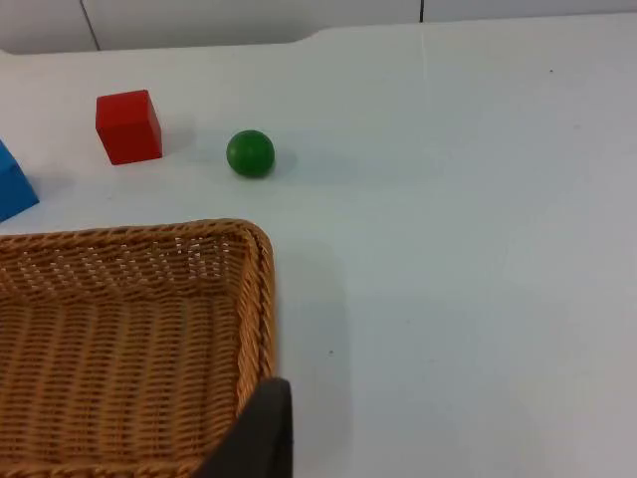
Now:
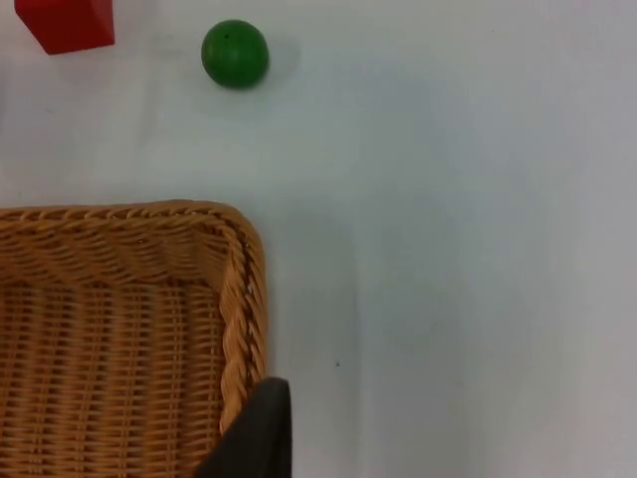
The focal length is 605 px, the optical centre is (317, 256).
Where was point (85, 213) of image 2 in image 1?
[141, 230]
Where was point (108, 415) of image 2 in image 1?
[145, 394]
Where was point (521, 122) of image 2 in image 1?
[462, 190]
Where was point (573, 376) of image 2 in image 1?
[521, 351]
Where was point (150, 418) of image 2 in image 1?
[179, 391]
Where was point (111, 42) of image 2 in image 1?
[160, 155]
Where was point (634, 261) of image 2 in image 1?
[558, 272]
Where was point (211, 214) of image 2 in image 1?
[234, 225]
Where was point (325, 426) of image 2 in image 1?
[322, 395]
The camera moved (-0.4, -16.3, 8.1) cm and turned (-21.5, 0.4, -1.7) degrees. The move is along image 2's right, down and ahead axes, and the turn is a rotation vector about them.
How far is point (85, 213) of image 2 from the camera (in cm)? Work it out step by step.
In image 1: (141, 230)
Lens distortion: small
Without the rotation = (141, 230) rotated by (21.5, -0.4, 1.7) degrees = (124, -19)
Shift in y = -19 - 213 = -232 px
Pixels from centre = -19 - 256 = -275 px
Depth = (focal length * move down - pixels from centre * move ahead) / shift = (605 * (-16.3) - (-275) * 8.1) / (-232) = (-9861.5 - (-2227.5)) / (-232) = -7634 / (-232) = 32.9 cm
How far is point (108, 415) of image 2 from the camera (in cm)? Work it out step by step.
In image 1: (145, 394)
Lens distortion: small
Without the rotation = (145, 394) rotated by (21.5, -0.4, 1.7) degrees = (142, 159)
Shift in y = 159 - 415 = -256 px
Pixels from centre = 159 - 256 = -97 px
Depth = (focal length * move down - pixels from centre * move ahead) / shift = (605 * (-16.3) - (-97) * 8.1) / (-256) = (-9861.5 - (-785.7)) / (-256) = -9075.8 / (-256) = 35.5 cm
